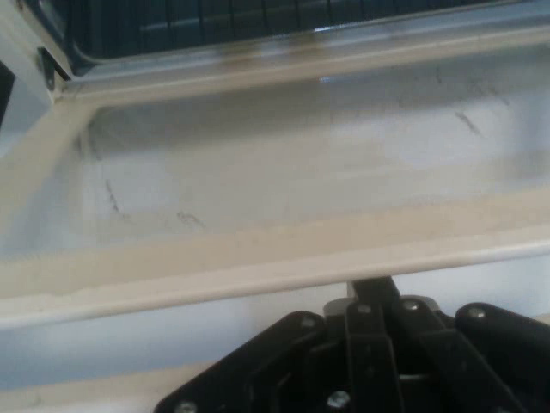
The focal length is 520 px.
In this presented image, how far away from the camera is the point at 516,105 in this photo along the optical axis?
391mm

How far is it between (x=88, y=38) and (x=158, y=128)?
3.28 inches

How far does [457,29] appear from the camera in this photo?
385 mm

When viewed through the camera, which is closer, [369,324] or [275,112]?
[369,324]

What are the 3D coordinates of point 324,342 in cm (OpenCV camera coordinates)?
(1.2, 3.4, 13.1)

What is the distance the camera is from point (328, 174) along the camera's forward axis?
1.261 feet

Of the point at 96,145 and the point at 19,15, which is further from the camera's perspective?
the point at 96,145

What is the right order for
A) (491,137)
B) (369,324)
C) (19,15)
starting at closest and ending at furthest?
(369,324), (19,15), (491,137)

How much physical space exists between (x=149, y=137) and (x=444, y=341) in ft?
1.087

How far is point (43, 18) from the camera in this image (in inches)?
13.51

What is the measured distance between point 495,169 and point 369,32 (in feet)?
0.448

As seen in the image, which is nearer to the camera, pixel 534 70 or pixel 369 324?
pixel 369 324

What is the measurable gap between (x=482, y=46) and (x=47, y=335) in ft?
1.226

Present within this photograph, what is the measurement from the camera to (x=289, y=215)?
37.5 centimetres

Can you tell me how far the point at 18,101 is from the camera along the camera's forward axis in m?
0.425

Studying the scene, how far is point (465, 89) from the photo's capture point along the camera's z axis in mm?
398

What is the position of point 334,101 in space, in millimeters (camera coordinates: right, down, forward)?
(46, -82, 405)

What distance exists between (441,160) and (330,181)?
0.269ft

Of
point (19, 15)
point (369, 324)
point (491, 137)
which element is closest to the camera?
point (369, 324)

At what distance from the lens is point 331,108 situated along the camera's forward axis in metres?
0.403

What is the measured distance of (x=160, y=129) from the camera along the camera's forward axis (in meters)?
0.408

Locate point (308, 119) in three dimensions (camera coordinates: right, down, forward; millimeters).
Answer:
(25, -67, 402)

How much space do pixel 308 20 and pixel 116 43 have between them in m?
0.150
